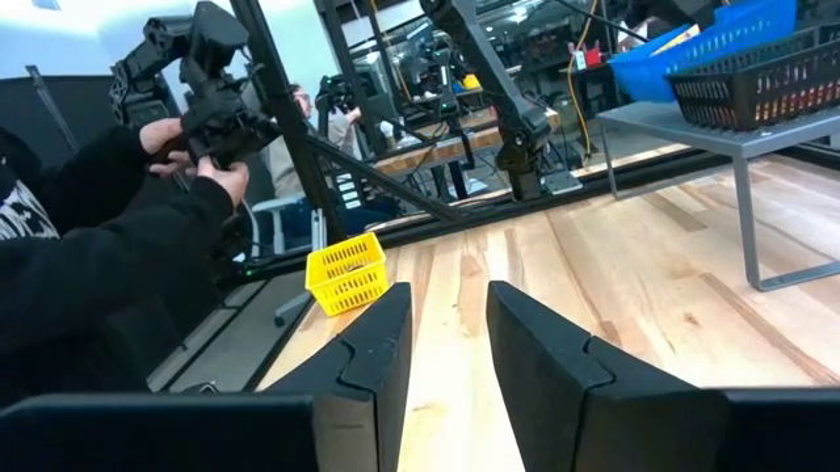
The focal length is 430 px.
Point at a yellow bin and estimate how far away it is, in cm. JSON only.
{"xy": [362, 283], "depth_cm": 57.4}
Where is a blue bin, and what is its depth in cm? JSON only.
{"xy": [754, 21], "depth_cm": 45.6}
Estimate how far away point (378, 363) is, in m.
0.065
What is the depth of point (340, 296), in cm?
57.7
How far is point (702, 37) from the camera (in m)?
0.475
